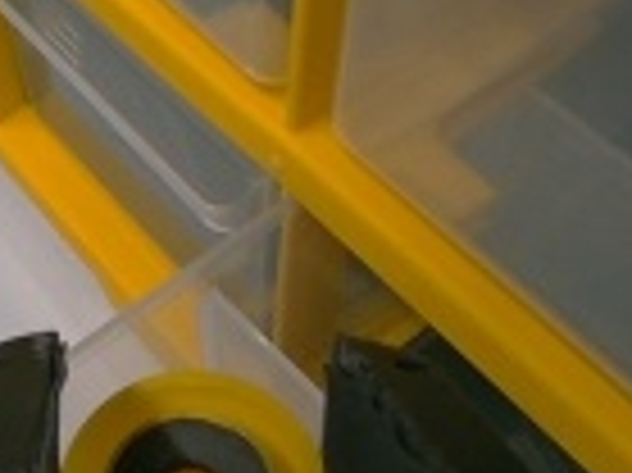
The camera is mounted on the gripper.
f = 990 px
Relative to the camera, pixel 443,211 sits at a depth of 155 millimetres.
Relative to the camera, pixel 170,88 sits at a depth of 192 millimetres.
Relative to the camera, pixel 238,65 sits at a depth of 177 millimetres.
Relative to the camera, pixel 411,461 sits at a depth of 78 millimetres.
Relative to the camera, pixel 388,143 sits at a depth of 156 millimetres.
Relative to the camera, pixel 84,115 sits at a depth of 263 millimetres.
